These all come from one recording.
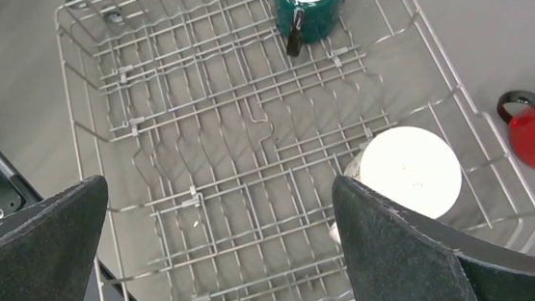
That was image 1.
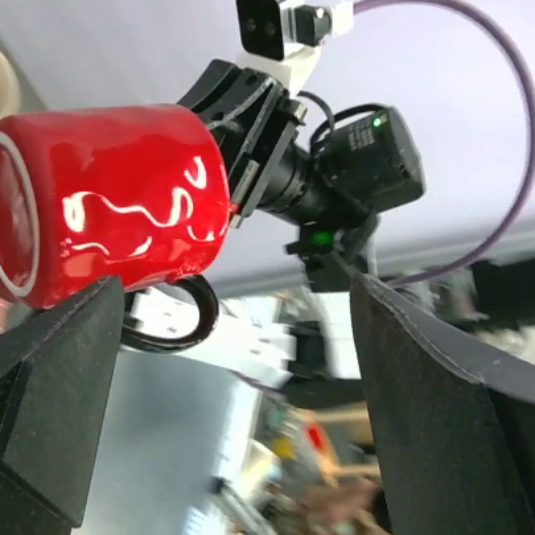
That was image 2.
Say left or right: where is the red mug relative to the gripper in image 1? Right
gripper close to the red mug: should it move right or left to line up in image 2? Left
